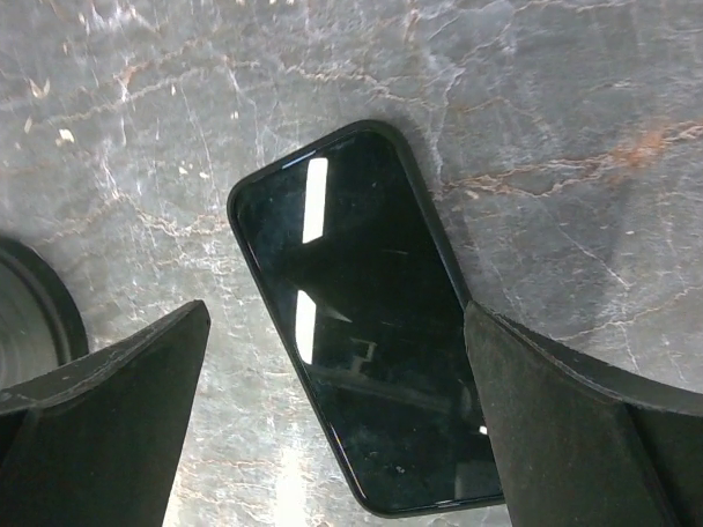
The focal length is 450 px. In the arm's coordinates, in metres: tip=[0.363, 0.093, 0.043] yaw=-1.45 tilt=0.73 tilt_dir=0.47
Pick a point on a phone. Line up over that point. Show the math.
Phone: at (339, 232)
Going straight down, the gripper lands at: (355, 293)
Gap right in the image ~ -0.006 m
Gap up in the image ~ 0.023 m
Image right, in the arm's axes = (cos(yaw), sin(yaw)) = (cos(-1.45), sin(-1.45)) = (0.121, -0.993)
Image up, in the arm's axes = (-sin(yaw), cos(yaw)) = (0.993, 0.121)
Move = gap right * image right + gap up * image up = -0.006 * (0.121, -0.993) + 0.023 * (0.993, 0.121) = (0.022, 0.009) m
New position = tip + move = (0.363, 0.093) + (0.022, 0.009) = (0.385, 0.102) m
Length of the move = sqrt(0.022**2 + 0.009**2) = 0.024 m
Lined up before moving (within 0.02 m)? 0.024 >= 0.02, so no
